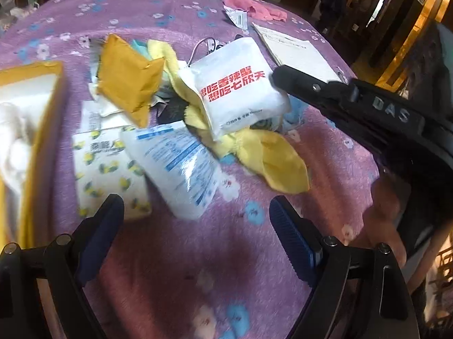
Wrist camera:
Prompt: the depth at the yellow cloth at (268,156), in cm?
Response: ~19.5 cm.

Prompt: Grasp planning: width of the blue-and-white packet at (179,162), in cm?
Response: ~4.7 cm.

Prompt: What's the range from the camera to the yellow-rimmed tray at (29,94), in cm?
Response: ~19.5 cm.

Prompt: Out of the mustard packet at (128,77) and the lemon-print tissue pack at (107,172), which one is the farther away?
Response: The mustard packet.

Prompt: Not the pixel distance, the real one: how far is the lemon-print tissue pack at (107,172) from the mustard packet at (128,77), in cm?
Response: ~8.1 cm.

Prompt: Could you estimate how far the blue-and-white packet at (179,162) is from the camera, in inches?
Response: ~5.9 in.

